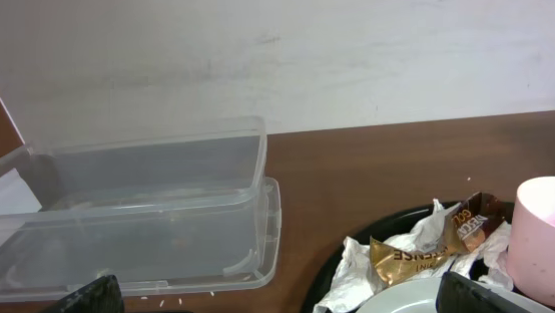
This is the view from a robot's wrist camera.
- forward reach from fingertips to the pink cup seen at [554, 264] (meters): 0.117
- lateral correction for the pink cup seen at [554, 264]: right
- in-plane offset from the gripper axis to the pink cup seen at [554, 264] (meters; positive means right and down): 0.203, 0.092
